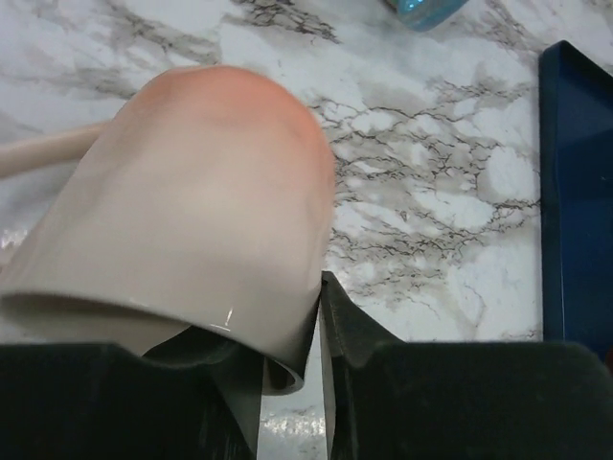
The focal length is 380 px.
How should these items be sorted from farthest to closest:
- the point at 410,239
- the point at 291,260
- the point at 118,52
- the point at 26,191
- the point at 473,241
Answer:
the point at 473,241, the point at 410,239, the point at 118,52, the point at 26,191, the point at 291,260

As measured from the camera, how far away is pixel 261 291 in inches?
3.98

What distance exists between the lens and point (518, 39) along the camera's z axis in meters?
0.329

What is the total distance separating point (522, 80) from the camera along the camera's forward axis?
12.66 inches

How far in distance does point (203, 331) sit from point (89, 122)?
0.427 feet

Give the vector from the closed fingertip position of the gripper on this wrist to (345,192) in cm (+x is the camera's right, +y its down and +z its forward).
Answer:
(2.7, -4.3, 7.3)

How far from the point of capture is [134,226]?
93 millimetres

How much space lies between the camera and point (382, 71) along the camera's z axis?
0.823ft

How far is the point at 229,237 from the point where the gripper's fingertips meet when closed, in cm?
5.4

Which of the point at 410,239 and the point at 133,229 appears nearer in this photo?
the point at 133,229

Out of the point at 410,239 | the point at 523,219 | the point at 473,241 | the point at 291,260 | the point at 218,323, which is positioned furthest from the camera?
the point at 523,219

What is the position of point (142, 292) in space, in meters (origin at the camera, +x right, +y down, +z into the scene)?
(-0.039, 0.014, 0.088)

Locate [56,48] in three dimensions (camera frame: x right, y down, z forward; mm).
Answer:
(-113, -82, 166)

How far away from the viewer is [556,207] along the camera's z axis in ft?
0.967

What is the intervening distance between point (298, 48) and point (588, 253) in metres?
0.298

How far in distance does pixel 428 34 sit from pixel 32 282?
291 mm

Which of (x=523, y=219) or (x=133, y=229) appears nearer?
(x=133, y=229)

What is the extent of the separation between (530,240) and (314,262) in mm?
241

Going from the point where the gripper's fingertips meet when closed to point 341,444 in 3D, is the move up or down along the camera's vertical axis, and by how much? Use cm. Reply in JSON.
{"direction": "down", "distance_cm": 2.0}

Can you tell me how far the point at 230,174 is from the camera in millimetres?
106

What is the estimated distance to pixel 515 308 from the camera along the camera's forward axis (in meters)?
0.272

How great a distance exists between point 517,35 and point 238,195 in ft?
1.130

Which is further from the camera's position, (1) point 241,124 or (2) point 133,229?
(1) point 241,124

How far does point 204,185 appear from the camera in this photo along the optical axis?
102 millimetres

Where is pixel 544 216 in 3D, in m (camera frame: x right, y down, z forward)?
(0.190, -0.013, 0.301)

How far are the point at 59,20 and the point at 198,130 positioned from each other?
0.121m

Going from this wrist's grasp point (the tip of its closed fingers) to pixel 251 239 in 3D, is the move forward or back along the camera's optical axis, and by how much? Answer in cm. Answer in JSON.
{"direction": "back", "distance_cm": 4.6}
